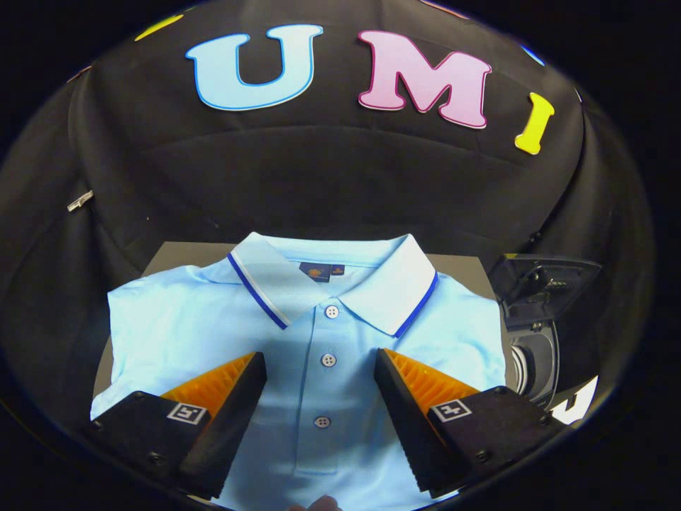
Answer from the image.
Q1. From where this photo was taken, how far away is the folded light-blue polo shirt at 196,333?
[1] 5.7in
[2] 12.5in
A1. [1] 5.7in

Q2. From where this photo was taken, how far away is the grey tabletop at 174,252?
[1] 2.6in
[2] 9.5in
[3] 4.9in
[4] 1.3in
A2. [2] 9.5in

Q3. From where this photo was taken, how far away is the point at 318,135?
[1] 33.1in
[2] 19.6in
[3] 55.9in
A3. [2] 19.6in

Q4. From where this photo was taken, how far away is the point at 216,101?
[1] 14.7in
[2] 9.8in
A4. [1] 14.7in

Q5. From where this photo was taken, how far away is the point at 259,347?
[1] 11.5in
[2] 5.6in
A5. [2] 5.6in

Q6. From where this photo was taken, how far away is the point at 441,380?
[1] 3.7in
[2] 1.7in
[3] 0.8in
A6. [1] 3.7in

